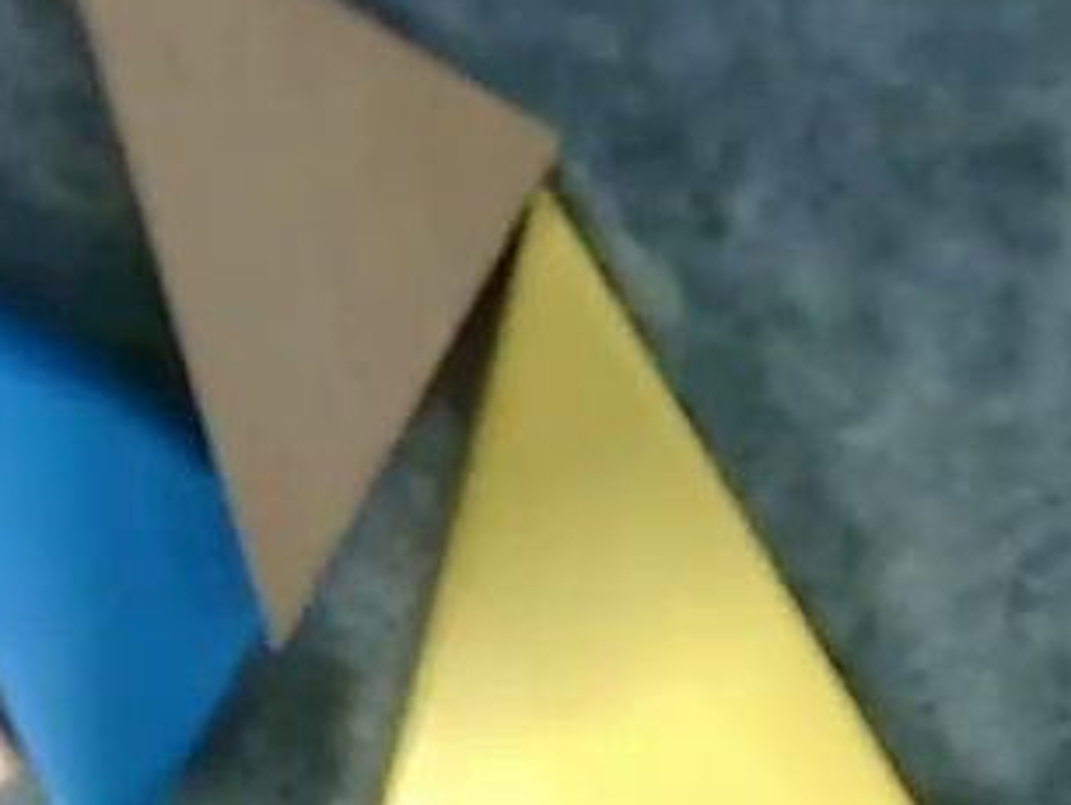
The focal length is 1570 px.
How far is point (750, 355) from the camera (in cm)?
10.6
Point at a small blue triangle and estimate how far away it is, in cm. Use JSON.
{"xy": [68, 498], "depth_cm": 10.1}
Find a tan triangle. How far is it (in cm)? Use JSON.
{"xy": [334, 183], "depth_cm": 9.2}
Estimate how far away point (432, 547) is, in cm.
11.2
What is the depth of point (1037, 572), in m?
0.112
